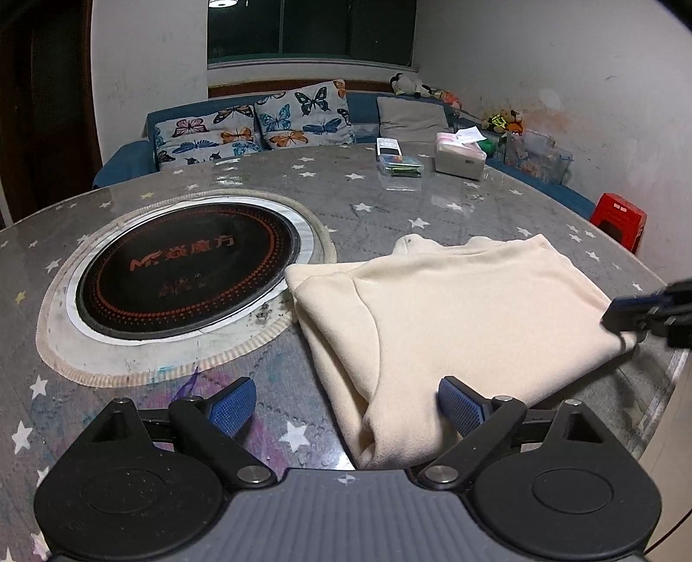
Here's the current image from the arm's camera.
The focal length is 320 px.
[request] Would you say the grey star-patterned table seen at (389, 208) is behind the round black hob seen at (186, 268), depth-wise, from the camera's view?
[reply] Yes.
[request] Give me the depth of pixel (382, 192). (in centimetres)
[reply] Roughly 41.6 cm.
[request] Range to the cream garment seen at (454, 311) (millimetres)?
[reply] Roughly 206 mm.
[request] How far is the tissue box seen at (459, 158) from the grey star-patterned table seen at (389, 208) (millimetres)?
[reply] Roughly 228 mm.
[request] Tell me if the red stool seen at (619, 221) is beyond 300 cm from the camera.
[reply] No.
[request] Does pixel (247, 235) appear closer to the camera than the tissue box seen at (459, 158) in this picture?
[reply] Yes.
